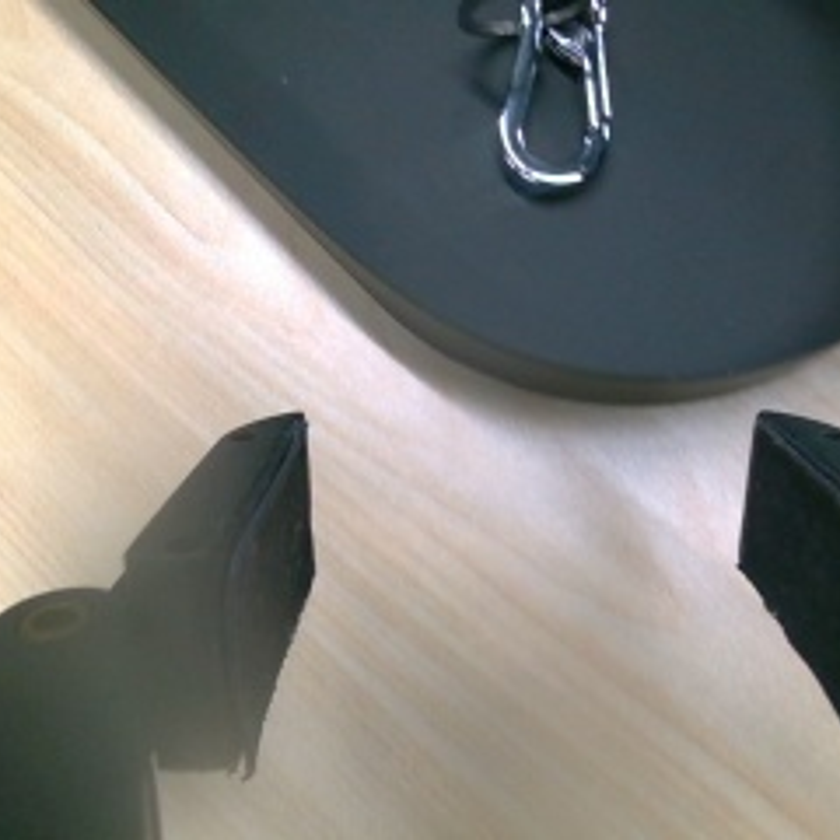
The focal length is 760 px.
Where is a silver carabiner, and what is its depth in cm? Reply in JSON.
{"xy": [572, 40], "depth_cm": 16.8}
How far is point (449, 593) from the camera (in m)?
0.15
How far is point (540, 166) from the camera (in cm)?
16.4
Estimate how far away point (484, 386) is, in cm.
15.9
